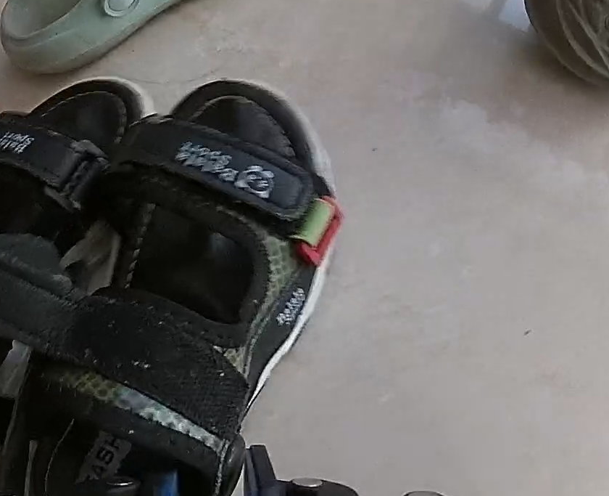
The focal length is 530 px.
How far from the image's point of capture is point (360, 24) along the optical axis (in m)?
0.25

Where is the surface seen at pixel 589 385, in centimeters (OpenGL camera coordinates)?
(11.6, -4.9, -18.9)

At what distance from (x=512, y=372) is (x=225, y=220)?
0.12m

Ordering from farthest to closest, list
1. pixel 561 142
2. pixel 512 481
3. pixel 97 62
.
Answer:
pixel 97 62
pixel 561 142
pixel 512 481

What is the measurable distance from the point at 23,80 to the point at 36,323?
8.40 inches

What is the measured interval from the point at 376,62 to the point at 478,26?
59mm

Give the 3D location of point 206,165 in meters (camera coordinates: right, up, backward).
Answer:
(-0.029, 0.025, -0.160)

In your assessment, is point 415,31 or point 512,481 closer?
point 512,481

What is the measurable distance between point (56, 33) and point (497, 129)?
0.683 ft

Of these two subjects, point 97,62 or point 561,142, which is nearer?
point 561,142

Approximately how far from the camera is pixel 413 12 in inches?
9.87

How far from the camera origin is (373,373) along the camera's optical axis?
20.3 cm

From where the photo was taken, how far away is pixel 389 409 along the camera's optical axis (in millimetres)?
198

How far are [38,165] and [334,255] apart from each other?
0.12 m

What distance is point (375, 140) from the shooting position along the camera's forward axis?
228 mm

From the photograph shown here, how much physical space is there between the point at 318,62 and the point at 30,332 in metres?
0.18

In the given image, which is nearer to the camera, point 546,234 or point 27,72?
point 546,234

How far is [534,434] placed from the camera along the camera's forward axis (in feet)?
0.62

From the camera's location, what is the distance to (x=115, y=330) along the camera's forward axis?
0.413 ft

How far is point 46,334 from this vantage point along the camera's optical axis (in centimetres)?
12.1

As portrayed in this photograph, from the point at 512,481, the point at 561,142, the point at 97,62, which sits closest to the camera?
the point at 512,481

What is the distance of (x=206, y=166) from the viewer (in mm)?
160

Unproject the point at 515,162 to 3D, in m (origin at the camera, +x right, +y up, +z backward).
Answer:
(0.091, 0.038, -0.218)
